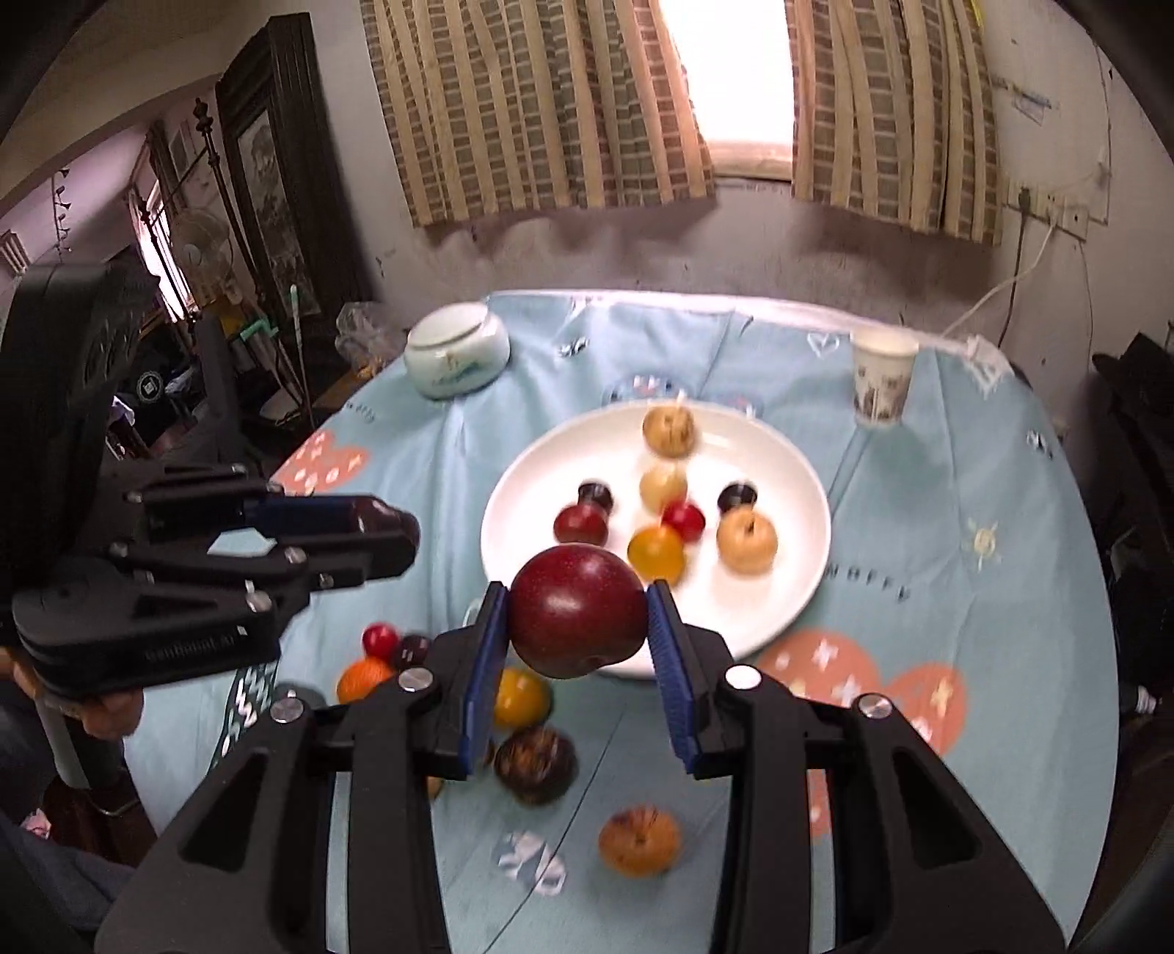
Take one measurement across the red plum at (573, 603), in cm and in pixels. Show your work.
Physical size ≈ 3.6 cm
Opposite edges: (553, 547), (597, 669)
Size in pixels = √((597 - 553)² + (669 - 547)²) = 130 px
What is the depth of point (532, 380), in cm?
51.9
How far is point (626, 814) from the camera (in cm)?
18.1
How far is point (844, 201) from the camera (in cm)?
64.9
